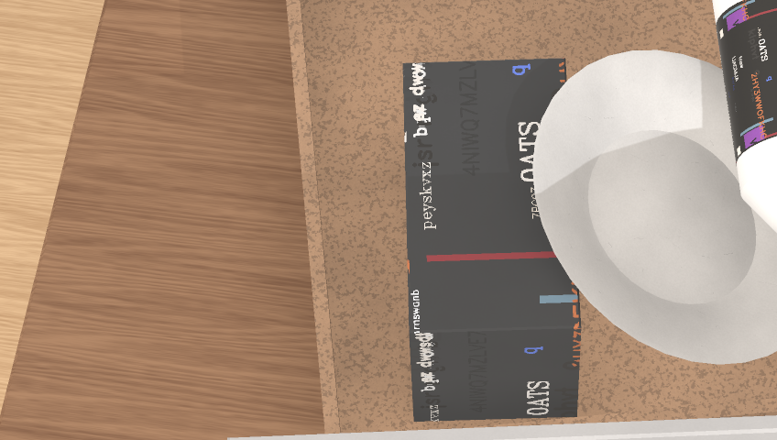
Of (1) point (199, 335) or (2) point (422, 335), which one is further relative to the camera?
(1) point (199, 335)

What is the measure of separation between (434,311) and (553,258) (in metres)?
0.054

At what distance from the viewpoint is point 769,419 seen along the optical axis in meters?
1.009

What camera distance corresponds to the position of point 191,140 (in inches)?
52.65

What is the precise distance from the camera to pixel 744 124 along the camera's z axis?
1.222 m

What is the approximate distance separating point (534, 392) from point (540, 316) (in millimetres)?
54

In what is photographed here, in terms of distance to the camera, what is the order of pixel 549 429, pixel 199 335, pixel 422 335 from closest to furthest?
pixel 549 429, pixel 422 335, pixel 199 335

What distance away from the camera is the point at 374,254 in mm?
1298

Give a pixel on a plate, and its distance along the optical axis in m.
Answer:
(657, 207), 1.242 m

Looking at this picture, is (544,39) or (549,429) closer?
(549,429)

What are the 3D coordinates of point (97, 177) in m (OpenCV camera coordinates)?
(-0.129, -0.019, 1.329)

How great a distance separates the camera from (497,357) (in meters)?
1.208

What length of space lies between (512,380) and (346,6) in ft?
0.748

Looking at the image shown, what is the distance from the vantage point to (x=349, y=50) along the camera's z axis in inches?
53.35

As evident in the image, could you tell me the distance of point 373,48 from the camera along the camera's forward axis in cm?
135.5

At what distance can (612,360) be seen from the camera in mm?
1267

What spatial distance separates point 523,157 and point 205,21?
0.208 m

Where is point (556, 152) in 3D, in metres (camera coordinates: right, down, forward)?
(0.069, -0.027, 1.220)
